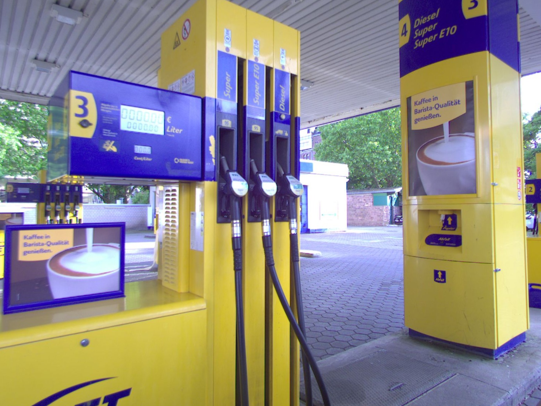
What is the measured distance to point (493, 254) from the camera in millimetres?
13038

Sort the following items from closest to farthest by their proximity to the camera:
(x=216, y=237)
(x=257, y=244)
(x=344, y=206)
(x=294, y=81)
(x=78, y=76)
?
(x=78, y=76), (x=294, y=81), (x=257, y=244), (x=216, y=237), (x=344, y=206)

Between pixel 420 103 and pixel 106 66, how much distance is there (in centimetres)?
317

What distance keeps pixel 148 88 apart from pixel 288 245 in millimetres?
9722

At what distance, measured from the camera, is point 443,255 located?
12.3 m

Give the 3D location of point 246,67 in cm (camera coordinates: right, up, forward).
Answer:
(-10, 54, 152)

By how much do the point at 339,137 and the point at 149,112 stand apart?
39.7 metres

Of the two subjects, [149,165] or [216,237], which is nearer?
[149,165]

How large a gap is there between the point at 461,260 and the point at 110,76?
38.7ft

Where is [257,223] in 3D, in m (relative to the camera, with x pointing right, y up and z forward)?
(-0.37, -0.55, 10.57)

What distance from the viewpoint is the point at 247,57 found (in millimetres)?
1402

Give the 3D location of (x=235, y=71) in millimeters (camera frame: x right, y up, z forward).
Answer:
(-168, 614, 1781)

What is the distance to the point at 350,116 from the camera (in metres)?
12.9

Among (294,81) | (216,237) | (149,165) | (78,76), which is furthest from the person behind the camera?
(216,237)

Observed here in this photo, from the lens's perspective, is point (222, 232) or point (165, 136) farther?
point (222, 232)

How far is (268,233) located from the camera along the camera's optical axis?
414 inches

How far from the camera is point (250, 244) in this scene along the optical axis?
10.7 meters

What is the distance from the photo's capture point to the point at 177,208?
8.53m

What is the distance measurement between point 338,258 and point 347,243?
5887 mm

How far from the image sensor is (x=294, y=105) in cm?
174

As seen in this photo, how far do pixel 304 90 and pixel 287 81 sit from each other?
117mm

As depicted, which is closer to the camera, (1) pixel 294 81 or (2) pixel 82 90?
(2) pixel 82 90

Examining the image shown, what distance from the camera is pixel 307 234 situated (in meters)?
22.3
